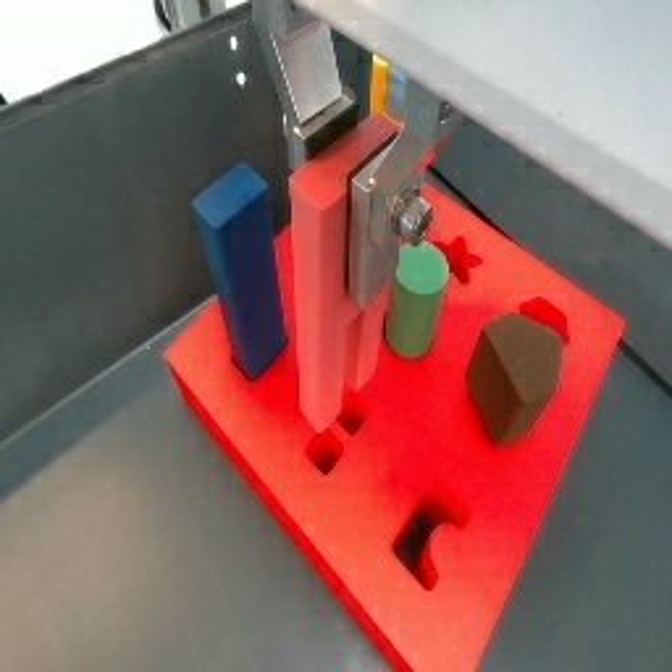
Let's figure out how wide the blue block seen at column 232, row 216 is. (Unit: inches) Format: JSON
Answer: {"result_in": 1.3}
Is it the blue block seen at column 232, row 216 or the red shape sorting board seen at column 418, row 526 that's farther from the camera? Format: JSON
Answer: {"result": "red shape sorting board"}
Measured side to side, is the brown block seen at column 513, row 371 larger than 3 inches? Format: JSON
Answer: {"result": false}
